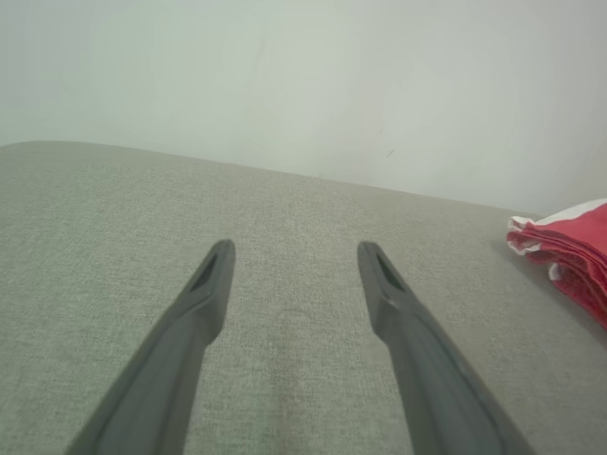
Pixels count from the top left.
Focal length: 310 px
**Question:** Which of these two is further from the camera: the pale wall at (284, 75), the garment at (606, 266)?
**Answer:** Looks like the pale wall.

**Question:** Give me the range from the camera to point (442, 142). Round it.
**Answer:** Depth: 59 cm.

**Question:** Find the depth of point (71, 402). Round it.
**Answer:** 13 cm from the camera.

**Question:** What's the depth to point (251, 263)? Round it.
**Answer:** It's roughly 23 cm from the lens.

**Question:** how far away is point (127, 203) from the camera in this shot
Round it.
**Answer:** About 26 cm.

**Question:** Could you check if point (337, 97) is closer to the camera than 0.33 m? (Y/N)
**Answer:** N.

